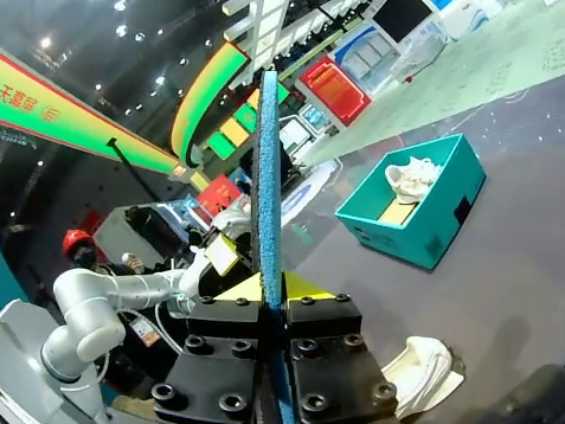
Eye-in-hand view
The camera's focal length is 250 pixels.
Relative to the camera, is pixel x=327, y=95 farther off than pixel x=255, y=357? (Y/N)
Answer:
Y
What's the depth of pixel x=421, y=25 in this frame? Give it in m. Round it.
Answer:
4.5 m
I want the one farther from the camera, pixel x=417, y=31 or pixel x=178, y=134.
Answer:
pixel x=178, y=134
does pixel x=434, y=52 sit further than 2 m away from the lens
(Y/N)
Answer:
Y
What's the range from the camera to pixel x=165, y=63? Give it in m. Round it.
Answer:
5.8 m
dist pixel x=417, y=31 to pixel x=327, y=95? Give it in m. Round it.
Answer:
3.5 m
